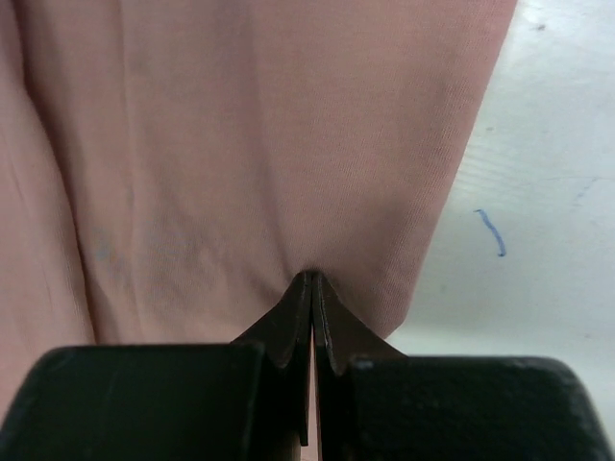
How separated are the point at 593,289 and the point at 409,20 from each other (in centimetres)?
12.5

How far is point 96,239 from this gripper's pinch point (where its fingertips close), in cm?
8.8

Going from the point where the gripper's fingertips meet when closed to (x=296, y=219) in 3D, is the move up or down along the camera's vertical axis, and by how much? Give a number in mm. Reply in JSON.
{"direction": "up", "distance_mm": 24}

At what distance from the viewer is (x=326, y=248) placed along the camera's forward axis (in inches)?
5.41

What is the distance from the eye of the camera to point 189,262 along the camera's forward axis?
14.6cm

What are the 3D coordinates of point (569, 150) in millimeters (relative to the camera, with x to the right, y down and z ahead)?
(82, -28, 121)

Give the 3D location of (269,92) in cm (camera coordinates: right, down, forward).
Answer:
(-1.4, -4.5, 11.8)

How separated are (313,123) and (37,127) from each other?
0.10m

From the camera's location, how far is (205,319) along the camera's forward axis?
0.514ft

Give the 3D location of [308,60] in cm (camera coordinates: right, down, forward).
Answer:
(-0.2, -5.3, 11.3)

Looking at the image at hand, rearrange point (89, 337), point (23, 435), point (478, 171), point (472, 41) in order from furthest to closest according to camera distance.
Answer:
point (89, 337)
point (478, 171)
point (472, 41)
point (23, 435)

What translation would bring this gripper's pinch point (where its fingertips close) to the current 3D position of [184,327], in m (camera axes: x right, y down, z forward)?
(-0.054, 0.021, 0.010)

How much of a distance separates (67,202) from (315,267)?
99mm

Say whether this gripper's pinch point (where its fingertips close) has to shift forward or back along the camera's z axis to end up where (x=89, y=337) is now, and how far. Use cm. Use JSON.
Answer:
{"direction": "forward", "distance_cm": 2.0}

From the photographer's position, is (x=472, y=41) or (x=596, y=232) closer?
(x=472, y=41)

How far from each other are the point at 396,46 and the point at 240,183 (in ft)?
0.22

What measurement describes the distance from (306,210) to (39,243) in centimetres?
10.8

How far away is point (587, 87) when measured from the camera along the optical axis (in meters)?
0.11

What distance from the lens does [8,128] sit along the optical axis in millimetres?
126

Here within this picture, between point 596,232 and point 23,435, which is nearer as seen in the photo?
point 23,435

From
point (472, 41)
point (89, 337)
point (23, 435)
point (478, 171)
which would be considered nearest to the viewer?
point (23, 435)

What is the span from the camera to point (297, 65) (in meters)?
0.11

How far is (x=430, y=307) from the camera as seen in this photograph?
156 millimetres

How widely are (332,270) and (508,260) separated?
0.07 metres

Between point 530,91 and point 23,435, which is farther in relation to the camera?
point 530,91

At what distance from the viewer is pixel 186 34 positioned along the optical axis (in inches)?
4.43

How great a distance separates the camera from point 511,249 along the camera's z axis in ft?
0.46
